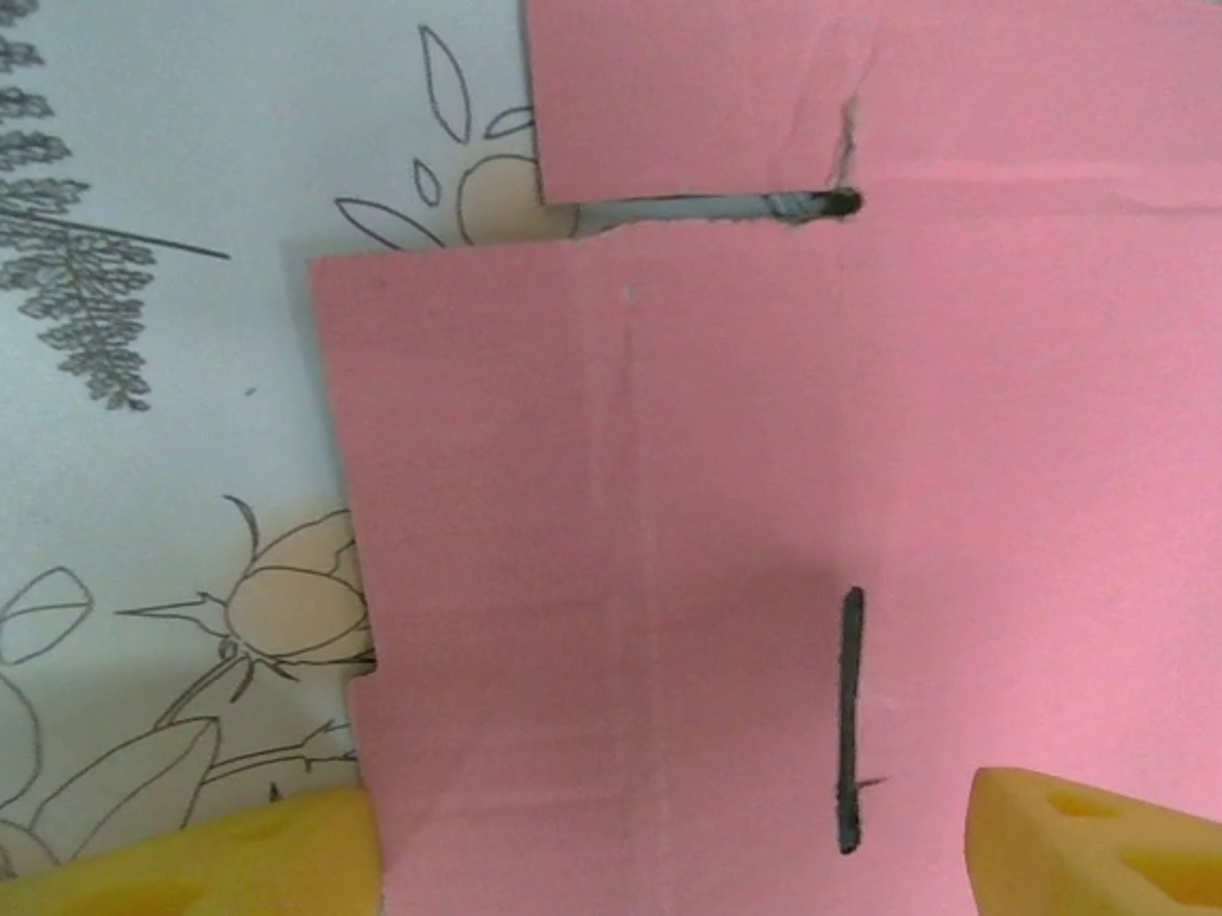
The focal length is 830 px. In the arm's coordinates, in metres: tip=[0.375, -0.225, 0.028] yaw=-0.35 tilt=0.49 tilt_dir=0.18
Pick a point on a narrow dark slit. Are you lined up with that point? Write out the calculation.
Narrow dark slit: at (851, 719)
Spot straight below the gripper: (631, 771)
Gap right in the picture ≈ 0.033 m
Gap up in the picture ≈ -0.001 m
Picture right, in the arm's axes = (cos(yaw), sin(yaw)) = (cos(-0.35), sin(-0.35)) = (0.939, -0.343)
Picture up, in the arm's axes = (-sin(yaw), cos(yaw)) = (0.343, 0.939)
Move = gap right · picture right + gap up · picture up = 0.033 · (0.939, -0.343) + (-0.001) · (0.343, 0.939) = (0.031, -0.012) m
New position = tip + move = (0.375, -0.225) + (0.031, -0.012) = (0.406, -0.237) m
Length of the move = √(0.031² + (-0.012)²) = 0.033 m
Lined up (within 0.02 m)? 0.033 ≥ 0.02, so no
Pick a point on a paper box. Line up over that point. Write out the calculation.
Paper box: at (666, 532)
Spot straight below the gripper: (631, 771)
Gap right in the picture ≈ 0.005 m
Gap up in the picture ≈ 0.031 m
Picture right, in the arm's axes = (cos(yaw), sin(yaw)) = (cos(-0.35), sin(-0.35)) = (0.939, -0.343)
Picture up, in the arm's axes = (-sin(yaw), cos(yaw)) = (0.343, 0.939)
Move = gap right · picture right + gap up · picture up = 0.005 · (0.939, -0.343) + 0.031 · (0.343, 0.939) = (0.015, 0.027) m
New position = tip + move = (0.375, -0.225) + (0.015, 0.027) = (0.390, -0.198) m
Length of the move = √(0.015² + 0.027²) = 0.031 m
Lined up before moving (within 0.02 m)? 0.031 ≥ 0.02, so no
